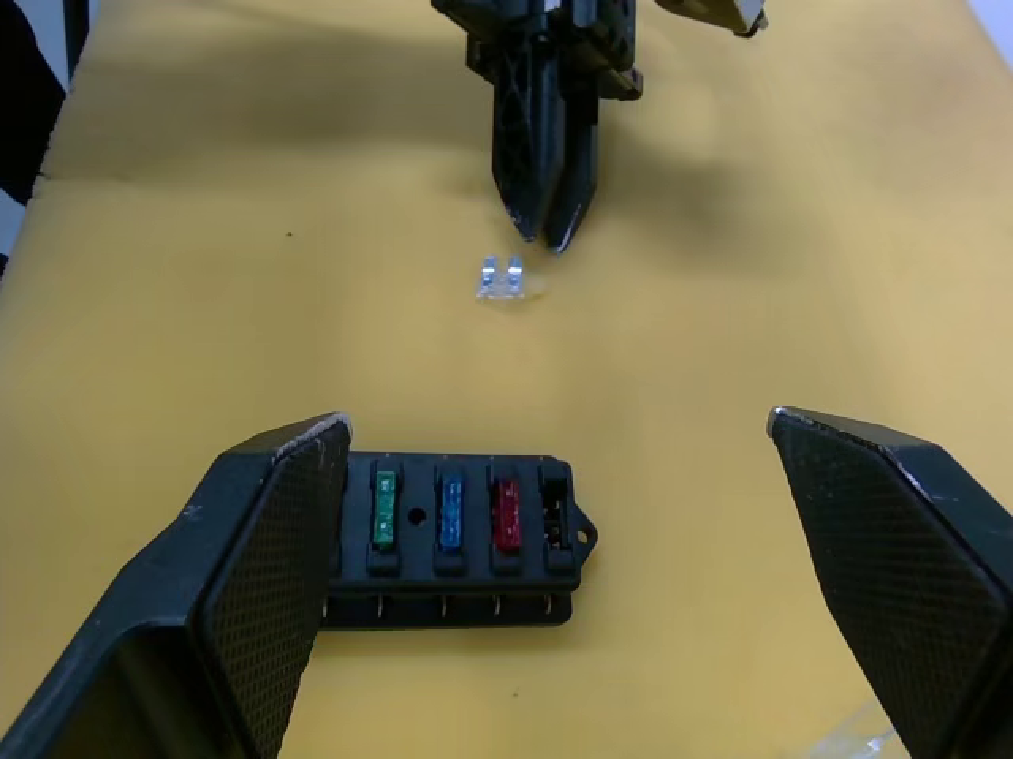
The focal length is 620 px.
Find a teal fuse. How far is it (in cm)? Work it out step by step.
Location: (385, 489)
Endpoints: (383, 549), (385, 472)
Span in pixels = sqrt((385 - 383)^2 + (549 - 472)^2) = 77 px
Actual span ≈ 2.1 cm
Depth = focal length * actual span / span in pixels = 620 * 2.1 / 77 = 16.9 cm
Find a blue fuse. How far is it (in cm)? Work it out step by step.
Location: (451, 506)
Endpoints: (449, 552), (452, 476)
Span in pixels = sqrt((452 - 449)^2 + (552 - 476)^2) = 76 px
Actual span ≈ 2.1 cm
Depth = focal length * actual span / span in pixels = 620 * 2.1 / 76 = 17.1 cm
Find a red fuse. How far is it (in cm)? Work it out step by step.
Location: (508, 489)
Endpoints: (507, 479), (507, 552)
Span in pixels = 552 - 479 = 73 px
Actual span ≈ 2.1 cm
Depth = focal length * actual span / span in pixels = 620 * 2.1 / 73 = 17.8 cm
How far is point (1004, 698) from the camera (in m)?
0.058
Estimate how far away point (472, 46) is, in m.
0.247
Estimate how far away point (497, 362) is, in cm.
22.5
